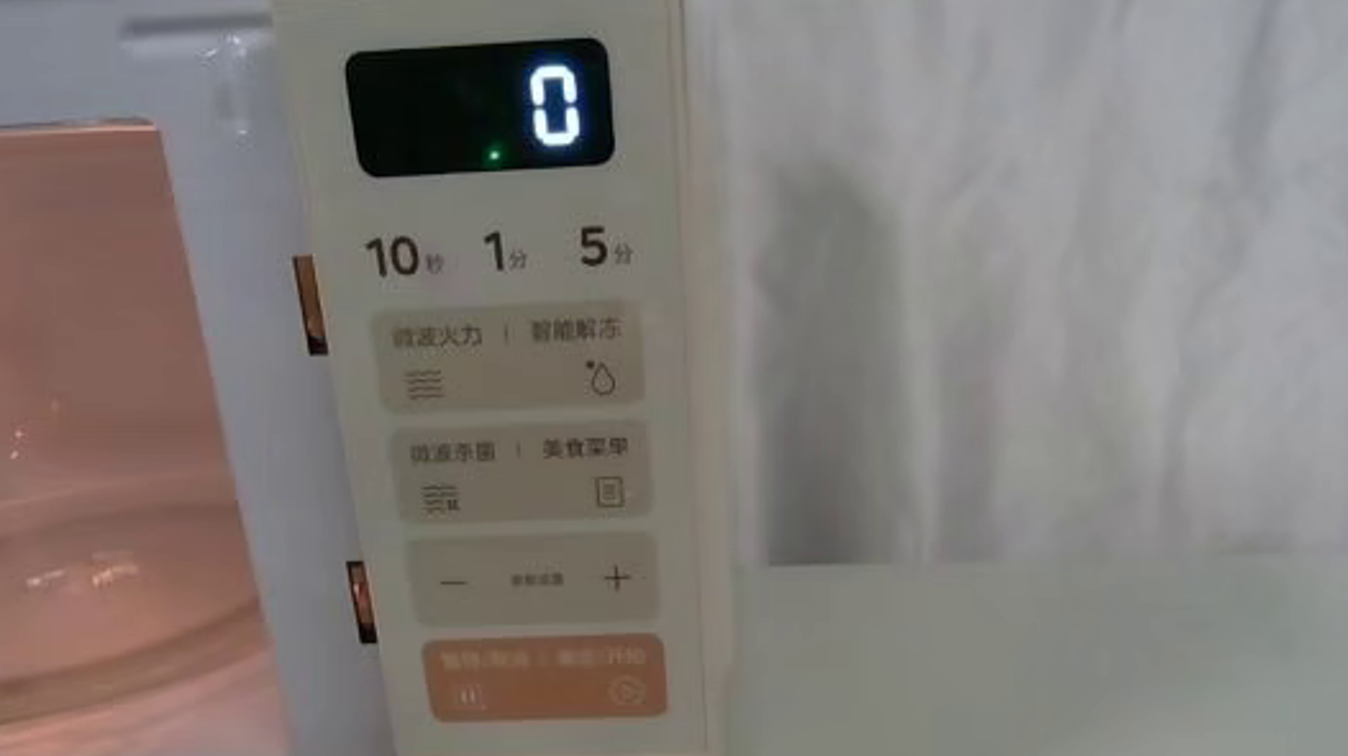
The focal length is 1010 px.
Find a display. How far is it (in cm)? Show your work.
Pixel: (501, 103)
Edges: (351, 116), (610, 100)
Span in the image = sqrt((610 - 351)**2 + (116 - 100)**2) = 259 px
Actual span ~ 5.2 cm
Depth = focal length * actual span / span in the image = 1010 * 5.2 / 259 = 20.3 cm
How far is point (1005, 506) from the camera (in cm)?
58.6
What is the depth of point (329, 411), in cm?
22.4
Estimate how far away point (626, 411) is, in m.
0.221
